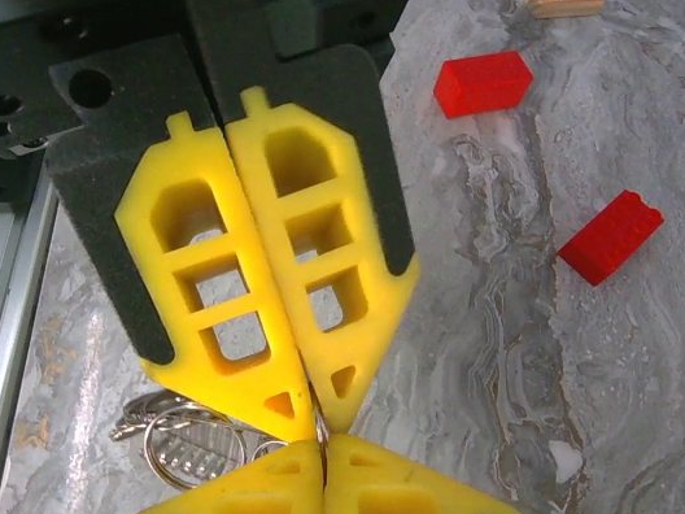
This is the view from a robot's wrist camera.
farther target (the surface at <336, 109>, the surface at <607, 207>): the surface at <607, 207>
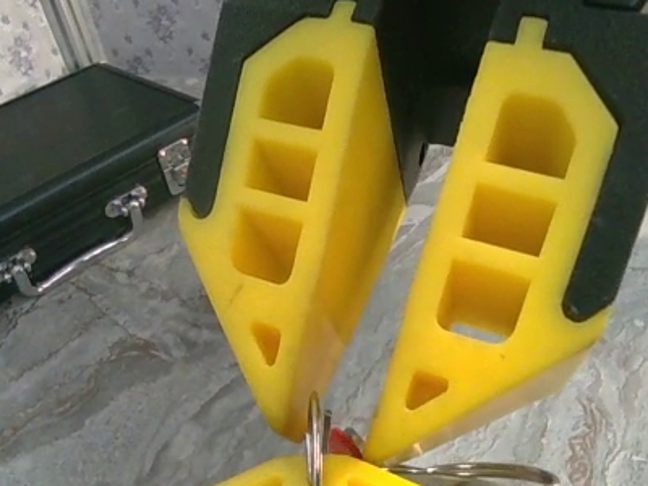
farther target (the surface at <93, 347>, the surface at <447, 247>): the surface at <93, 347>
